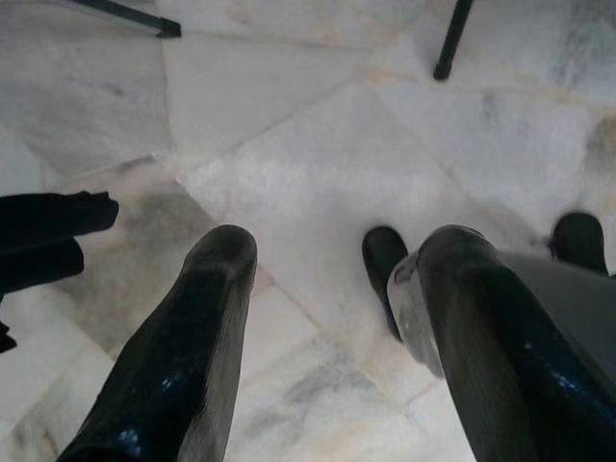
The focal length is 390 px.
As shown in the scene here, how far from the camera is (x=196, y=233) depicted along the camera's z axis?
61.4cm

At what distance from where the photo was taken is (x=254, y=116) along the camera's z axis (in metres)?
0.597

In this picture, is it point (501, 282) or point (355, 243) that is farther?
point (355, 243)

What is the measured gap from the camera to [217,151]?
59.4cm

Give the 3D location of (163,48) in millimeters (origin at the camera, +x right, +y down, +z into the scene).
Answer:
(-228, -282, 596)

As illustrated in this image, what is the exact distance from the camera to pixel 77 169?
0.627 meters

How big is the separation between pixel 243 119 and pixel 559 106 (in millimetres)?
475

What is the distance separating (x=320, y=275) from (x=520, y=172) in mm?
342

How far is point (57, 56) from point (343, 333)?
24.51 inches

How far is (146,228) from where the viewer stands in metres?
0.614

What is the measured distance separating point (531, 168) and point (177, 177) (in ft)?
1.784

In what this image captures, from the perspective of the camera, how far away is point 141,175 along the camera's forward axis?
607mm

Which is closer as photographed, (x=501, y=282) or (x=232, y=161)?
(x=501, y=282)

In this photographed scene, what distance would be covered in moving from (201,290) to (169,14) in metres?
0.659

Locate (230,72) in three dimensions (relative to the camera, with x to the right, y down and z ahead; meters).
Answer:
(-0.124, -0.245, 0.598)

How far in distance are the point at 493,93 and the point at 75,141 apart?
66.0cm

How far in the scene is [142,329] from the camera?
66 mm

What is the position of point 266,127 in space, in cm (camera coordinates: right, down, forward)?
(-6.8, -15.9, 59.7)

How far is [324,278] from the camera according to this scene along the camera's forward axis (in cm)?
60.0

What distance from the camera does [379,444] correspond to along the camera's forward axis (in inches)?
24.47
